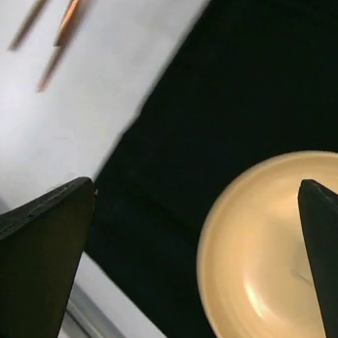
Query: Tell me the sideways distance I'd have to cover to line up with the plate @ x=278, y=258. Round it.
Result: Close to 7 centimetres right.
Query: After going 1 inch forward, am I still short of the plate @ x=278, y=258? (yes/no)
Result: yes
